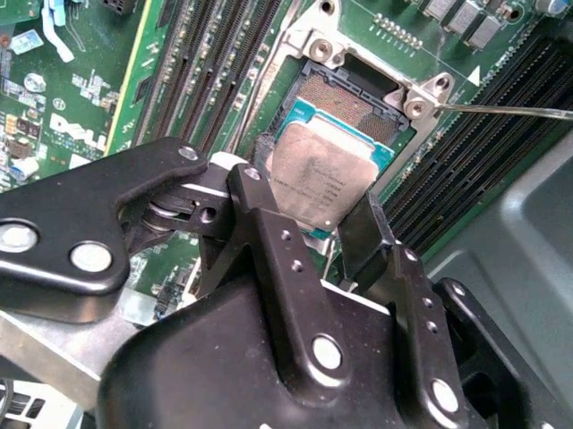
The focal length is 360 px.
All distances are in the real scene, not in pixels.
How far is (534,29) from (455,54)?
0.028m

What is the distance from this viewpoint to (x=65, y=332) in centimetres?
6.0

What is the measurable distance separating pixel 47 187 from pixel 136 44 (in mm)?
60

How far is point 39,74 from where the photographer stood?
0.145 metres

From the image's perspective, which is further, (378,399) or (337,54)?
(337,54)

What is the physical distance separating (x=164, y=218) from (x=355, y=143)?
0.244 feet

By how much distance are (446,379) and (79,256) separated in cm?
7.4

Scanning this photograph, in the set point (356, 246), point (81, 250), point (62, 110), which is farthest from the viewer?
point (62, 110)

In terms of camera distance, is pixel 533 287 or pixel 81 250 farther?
pixel 533 287

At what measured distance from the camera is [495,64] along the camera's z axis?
0.455 feet

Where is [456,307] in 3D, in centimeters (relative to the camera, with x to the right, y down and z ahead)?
(5.3, 3.0, 10.9)

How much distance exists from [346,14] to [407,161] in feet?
0.226

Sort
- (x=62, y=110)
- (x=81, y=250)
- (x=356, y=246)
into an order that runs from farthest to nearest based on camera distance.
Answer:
1. (x=62, y=110)
2. (x=356, y=246)
3. (x=81, y=250)

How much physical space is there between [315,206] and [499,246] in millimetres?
92

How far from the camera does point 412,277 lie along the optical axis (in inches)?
4.03

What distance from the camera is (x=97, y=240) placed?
0.065m

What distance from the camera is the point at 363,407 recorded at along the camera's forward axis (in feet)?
0.208

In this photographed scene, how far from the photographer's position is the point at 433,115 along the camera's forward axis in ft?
0.485

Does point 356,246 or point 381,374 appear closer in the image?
point 381,374

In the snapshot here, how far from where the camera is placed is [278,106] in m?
0.150

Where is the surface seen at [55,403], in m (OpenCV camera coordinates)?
(-0.138, 0.115, 0.210)

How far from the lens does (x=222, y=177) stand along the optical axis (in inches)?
4.60

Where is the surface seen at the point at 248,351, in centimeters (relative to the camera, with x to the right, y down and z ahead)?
(-0.7, 2.5, 6.3)
